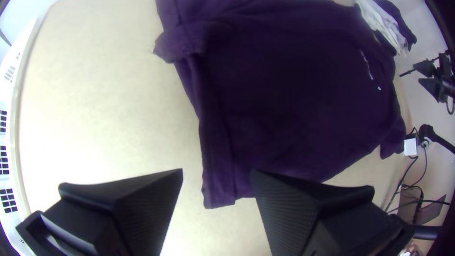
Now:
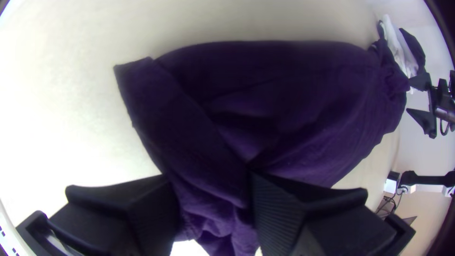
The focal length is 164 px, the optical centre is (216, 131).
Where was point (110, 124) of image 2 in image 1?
[147, 8]
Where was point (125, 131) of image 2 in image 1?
[153, 9]
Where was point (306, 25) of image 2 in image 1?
out of view
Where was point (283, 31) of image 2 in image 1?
out of view
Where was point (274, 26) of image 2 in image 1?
out of view
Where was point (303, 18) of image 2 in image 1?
out of view
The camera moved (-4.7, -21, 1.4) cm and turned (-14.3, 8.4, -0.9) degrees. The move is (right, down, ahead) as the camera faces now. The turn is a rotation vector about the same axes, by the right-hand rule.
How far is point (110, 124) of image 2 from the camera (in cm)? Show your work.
In image 1: (147, 8)
Lens distortion: too large to triangulate
Estimated depth: about 9.2 cm
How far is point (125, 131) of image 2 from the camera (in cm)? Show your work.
In image 1: (153, 9)
Lens distortion: too large to triangulate
Estimated depth: about 9.6 cm
